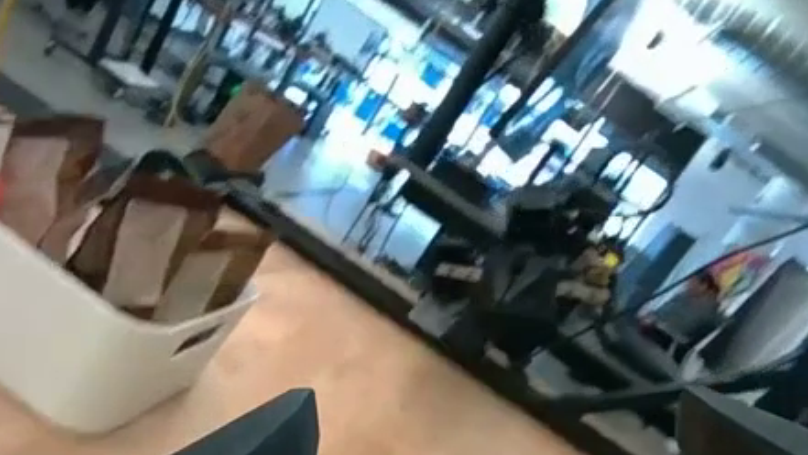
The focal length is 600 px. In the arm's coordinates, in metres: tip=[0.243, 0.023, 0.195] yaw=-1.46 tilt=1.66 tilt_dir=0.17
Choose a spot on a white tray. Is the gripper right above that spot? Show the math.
White tray: at (92, 364)
Where the gripper would land: below the picture
Gap right in the picture ≈ -0.127 m
Gap up in the picture ≈ 0.177 m
Picture right, in the arm's axes = (cos(yaw), sin(yaw)) = (cos(-1.46), sin(-1.46)) = (0.111, -0.994)
Picture up, in the arm's axes = (-sin(yaw), cos(yaw)) = (0.994, 0.111)
Move = gap right × picture right + gap up × picture up = -0.127 × (0.111, -0.994) + 0.177 × (0.994, 0.111) = (0.162, 0.146) m
Goal = tip + move = (0.243, 0.023) + (0.162, 0.146) = (0.405, 0.169) m
Distance to move = √(0.162² + 0.146²) = 0.218 m
Lined up (within 0.02 m)? 0.218 ≥ 0.02, so no
